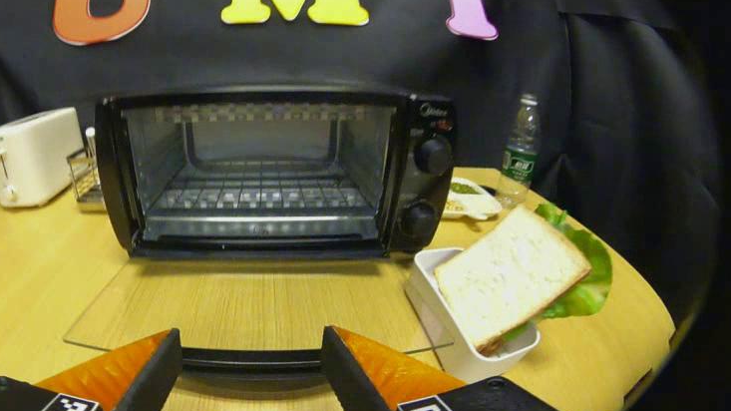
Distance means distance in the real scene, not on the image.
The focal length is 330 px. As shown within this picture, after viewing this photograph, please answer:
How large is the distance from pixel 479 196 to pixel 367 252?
28.1 cm

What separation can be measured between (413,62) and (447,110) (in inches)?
19.69

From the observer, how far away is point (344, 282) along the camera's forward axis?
30.2 cm

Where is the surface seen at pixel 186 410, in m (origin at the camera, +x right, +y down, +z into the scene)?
(-0.099, 0.156, 0.143)

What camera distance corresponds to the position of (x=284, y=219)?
0.986ft

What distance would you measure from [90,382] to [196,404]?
0.121 metres

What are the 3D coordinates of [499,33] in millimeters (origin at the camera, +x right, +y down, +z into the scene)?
(407, -492, 687)

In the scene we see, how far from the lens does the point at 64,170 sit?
1.188 ft

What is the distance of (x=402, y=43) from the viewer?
2.176 feet

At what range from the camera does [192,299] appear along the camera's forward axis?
9.44 inches

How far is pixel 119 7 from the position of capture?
1.387 feet

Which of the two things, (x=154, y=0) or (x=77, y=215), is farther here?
(x=154, y=0)

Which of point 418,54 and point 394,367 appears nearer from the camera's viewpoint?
point 394,367

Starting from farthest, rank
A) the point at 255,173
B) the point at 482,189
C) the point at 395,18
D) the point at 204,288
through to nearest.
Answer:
the point at 395,18, the point at 482,189, the point at 255,173, the point at 204,288

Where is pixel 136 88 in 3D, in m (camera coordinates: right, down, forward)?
(-0.474, -0.300, 0.515)

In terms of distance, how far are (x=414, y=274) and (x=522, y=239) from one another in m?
0.105

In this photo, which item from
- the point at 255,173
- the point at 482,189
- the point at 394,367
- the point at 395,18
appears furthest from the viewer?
the point at 395,18

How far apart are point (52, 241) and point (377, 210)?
399 millimetres

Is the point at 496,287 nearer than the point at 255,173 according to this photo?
Yes

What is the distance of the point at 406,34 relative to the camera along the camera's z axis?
2.159 ft

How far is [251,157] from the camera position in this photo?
464 mm

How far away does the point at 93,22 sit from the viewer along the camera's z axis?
40.7 cm

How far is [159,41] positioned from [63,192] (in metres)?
0.424
